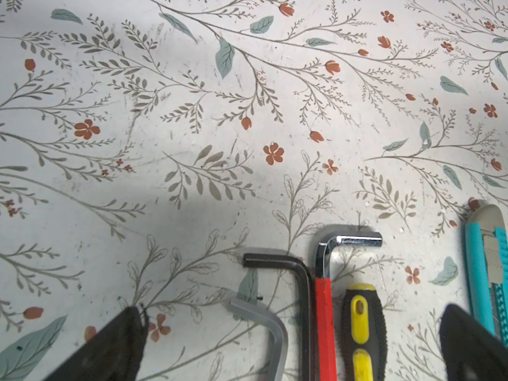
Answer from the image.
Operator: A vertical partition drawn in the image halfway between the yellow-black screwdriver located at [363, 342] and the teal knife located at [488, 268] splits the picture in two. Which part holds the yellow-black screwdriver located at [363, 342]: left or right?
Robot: left
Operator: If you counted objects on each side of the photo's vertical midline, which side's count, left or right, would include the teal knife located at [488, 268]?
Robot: right
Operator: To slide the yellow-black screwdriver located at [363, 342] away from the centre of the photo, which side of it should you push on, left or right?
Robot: left
